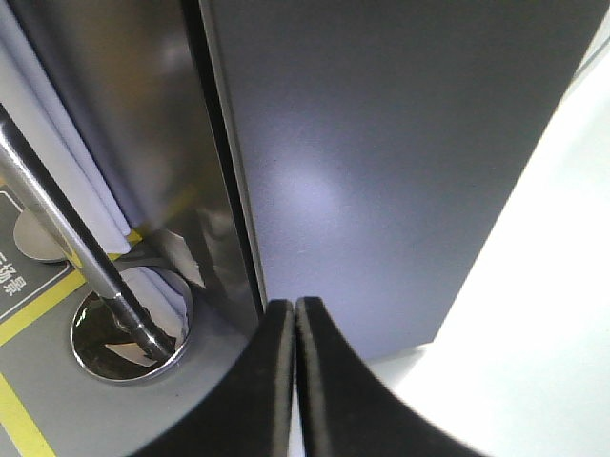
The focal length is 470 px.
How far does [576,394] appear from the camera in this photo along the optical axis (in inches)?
40.55

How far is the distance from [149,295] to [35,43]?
0.64 meters

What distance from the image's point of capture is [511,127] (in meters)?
0.55

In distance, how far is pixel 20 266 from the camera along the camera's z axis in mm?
1298

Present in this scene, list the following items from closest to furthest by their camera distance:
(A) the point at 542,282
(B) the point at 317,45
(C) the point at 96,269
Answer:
(B) the point at 317,45, (C) the point at 96,269, (A) the point at 542,282

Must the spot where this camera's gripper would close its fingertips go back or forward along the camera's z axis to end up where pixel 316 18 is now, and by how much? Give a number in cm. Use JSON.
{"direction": "forward", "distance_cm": 27.0}

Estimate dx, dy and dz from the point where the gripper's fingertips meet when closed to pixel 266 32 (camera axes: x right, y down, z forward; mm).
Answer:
(-21, -173, 263)

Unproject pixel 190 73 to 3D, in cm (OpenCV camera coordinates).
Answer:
(-9.9, -13.1, 45.6)

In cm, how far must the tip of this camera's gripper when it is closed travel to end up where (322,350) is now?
3.0

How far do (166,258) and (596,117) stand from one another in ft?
4.55

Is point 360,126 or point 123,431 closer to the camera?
point 360,126

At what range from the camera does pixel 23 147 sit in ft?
2.32

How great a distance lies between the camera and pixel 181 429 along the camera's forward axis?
0.07 m

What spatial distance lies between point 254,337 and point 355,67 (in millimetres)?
380

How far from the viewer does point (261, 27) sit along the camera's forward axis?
0.38 m

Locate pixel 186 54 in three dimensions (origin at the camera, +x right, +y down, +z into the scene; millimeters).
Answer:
(-97, -142, 435)

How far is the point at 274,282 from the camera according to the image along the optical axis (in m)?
0.71

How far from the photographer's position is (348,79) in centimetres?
44.7

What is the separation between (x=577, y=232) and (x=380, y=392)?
4.658 feet

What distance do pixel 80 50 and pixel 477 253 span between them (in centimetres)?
67.6

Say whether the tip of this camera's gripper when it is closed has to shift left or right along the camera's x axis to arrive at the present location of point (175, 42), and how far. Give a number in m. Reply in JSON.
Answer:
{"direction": "left", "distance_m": 0.107}

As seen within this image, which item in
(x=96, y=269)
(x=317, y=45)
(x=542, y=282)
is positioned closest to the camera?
(x=317, y=45)

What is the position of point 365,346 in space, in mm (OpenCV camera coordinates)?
(154, 290, 1001)

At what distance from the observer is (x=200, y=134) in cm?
53.2

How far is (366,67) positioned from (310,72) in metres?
0.06

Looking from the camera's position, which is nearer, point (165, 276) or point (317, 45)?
point (317, 45)

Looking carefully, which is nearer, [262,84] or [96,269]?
[262,84]
